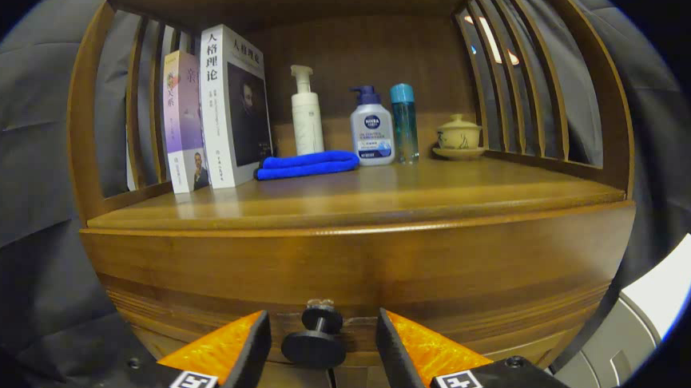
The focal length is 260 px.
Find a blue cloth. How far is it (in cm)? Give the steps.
Pixel: (327, 162)
Edge pixels: (257, 169), (358, 159)
Apparent span = sqrt((358 - 257)**2 + (169 - 159)**2) = 101 px
Physical span ~ 13.2 cm
Depth = focal length * physical span / apparent span = 260 * 13.2 / 101 = 34.0 cm
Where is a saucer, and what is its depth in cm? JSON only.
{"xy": [454, 154], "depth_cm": 36.1}
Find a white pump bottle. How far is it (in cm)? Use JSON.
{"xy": [306, 98], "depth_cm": 35.9}
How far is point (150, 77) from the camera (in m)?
0.28
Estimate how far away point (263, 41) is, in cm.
42.1
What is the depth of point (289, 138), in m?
0.47
